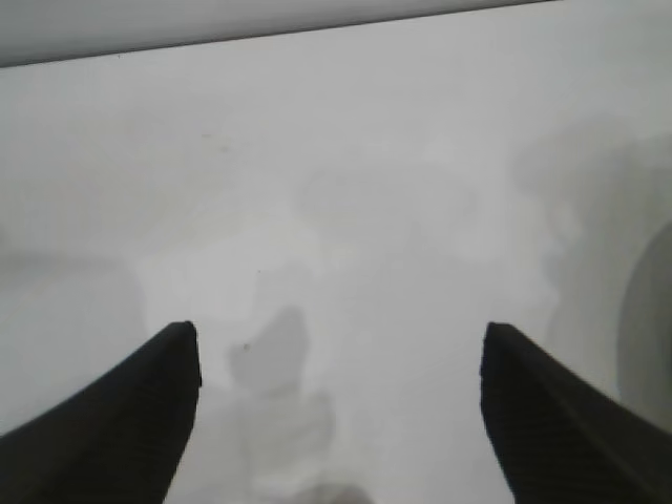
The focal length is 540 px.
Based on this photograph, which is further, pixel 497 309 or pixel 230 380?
pixel 497 309

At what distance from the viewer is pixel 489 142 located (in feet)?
1.044

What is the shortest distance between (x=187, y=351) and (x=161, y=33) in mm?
200

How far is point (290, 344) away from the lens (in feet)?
0.821

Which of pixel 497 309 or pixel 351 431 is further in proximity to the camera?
pixel 497 309

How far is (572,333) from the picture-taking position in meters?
0.304

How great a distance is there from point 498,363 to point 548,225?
0.741ft

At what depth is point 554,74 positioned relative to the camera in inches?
13.76

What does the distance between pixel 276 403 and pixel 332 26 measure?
0.204 meters

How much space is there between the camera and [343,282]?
266 mm

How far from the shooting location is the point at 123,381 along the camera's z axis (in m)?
0.092

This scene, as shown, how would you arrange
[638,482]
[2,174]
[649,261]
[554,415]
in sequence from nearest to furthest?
[638,482], [554,415], [2,174], [649,261]

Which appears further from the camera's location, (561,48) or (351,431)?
(561,48)

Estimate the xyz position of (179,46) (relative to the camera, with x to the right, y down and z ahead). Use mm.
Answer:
(-81, -95, 271)

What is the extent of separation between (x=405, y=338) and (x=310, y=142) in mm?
111

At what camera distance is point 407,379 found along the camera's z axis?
0.873ft

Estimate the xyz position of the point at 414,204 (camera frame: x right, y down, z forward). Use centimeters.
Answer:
(3.8, -1.8, 29.1)

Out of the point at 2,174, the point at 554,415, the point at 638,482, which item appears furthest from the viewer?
the point at 2,174

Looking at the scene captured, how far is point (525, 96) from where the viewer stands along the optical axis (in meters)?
0.336

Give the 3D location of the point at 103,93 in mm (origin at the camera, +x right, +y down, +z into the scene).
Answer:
(-109, -65, 248)

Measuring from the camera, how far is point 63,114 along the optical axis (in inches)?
9.45

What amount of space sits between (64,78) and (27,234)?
73 millimetres

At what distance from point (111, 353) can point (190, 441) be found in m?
0.049
